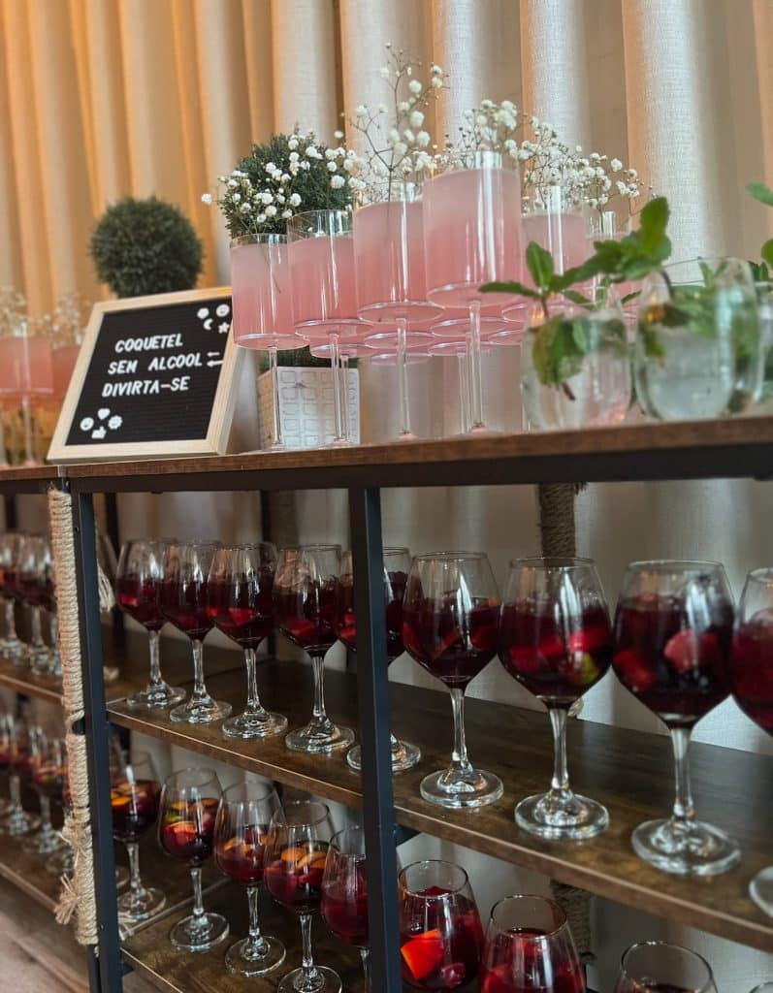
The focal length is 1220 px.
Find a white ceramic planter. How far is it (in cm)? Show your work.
Position in the image: (306, 406)
Edge pixels: (258, 406), (359, 407)
Size in pixels = sqrt((359 - 258)^2 + (407 - 406)^2) = 101 px
Physical size ≈ 9.9 cm
Distance = focal length * physical size / size in pixels = 1220 * 9.9 / 101 = 119.6 cm
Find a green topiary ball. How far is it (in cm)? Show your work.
Position in the image: (146, 248)
Edge pixels: (91, 236), (201, 261)
Size in pixels = sqrt((201 - 91)^2 + (261 - 236)^2) = 113 px
Physical size ≈ 13.7 cm
Distance = focal length * physical size / size in pixels = 1220 * 13.7 / 113 = 147.9 cm
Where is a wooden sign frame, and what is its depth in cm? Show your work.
Position in the image: (147, 447)
Edge pixels: (48, 459), (231, 336)
Size in pixels = sqrt((231 - 48)^2 + (459 - 336)^2) = 220 px
Physical size ≈ 23.7 cm
Distance = focal length * physical size / size in pixels = 1220 * 23.7 / 220 = 131.4 cm
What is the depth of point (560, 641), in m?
0.89
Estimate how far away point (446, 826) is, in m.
0.94
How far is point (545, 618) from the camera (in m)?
0.90
